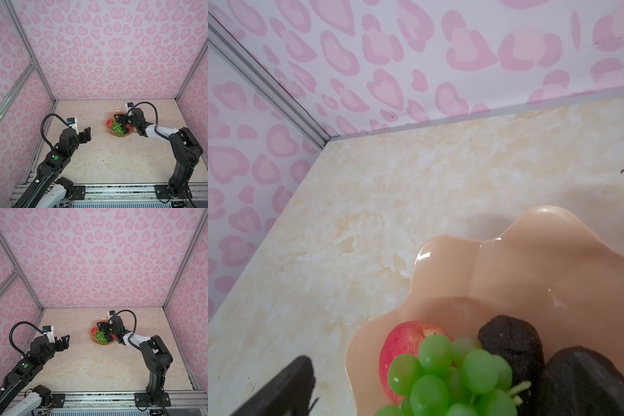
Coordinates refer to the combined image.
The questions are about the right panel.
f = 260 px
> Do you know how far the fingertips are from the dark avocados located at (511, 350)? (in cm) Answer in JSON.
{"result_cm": 8.5}
